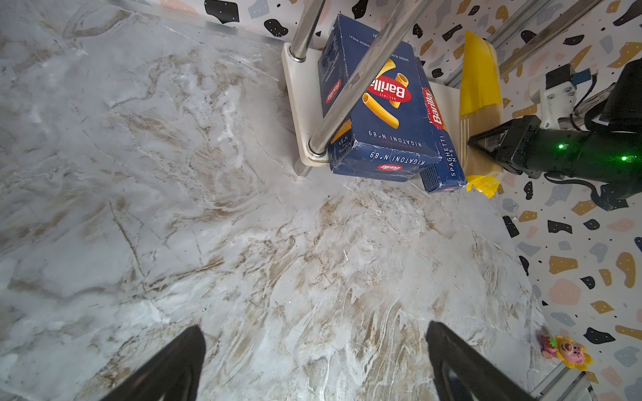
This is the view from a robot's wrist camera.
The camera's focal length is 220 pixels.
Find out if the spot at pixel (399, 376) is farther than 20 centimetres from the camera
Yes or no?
yes
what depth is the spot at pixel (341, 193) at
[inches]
about 15.3 inches
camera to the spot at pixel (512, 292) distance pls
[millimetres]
about 499 millimetres
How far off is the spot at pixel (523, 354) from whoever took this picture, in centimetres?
about 45.3 centimetres
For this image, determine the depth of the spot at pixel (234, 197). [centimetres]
about 31.2 centimetres
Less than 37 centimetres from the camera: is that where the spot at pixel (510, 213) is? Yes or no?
no
